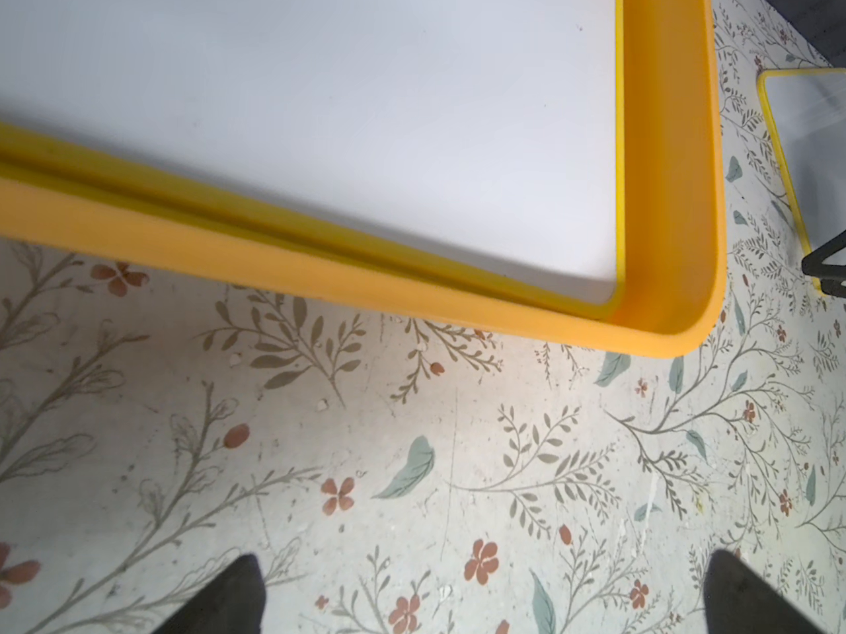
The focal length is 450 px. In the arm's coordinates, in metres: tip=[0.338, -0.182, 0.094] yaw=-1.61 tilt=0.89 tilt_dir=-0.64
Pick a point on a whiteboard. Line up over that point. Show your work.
Whiteboard: pixel (369, 76)
Spot straight below the gripper: (354, 519)
Error right in the picture ~ -0.018 m (measured in the arm's xy plane; from this camera angle, the point appears right of the landing spot)
Error up in the picture ~ 0.133 m
Picture right, in the arm's axes = (cos(yaw), sin(yaw)) = (cos(-1.61), sin(-1.61)) = (-0.039, -0.999)
Picture up, in the arm's axes = (-sin(yaw), cos(yaw)) = (0.999, -0.039)
Move = error right * picture right + error up * picture up = -0.018 * (-0.039, -0.999) + 0.133 * (0.999, -0.039) = (0.134, 0.013) m
Goal = tip + move = (0.338, -0.182) + (0.134, 0.013) = (0.472, -0.169) m
Length of the move = sqrt(0.134**2 + 0.013**2) = 0.135 m
Already lined up (within 0.02 m)? 0.135 >= 0.02, so no
